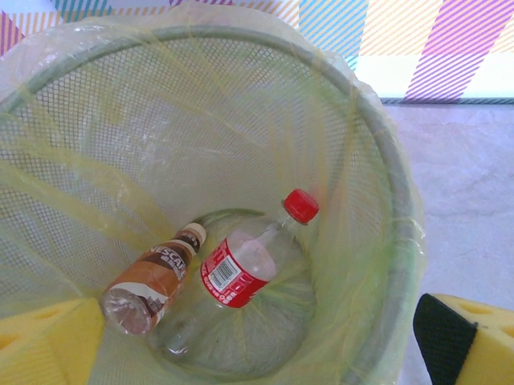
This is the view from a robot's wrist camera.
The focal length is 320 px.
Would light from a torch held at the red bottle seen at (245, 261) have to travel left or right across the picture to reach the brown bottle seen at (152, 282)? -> left
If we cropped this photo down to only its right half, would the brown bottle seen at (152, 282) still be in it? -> no
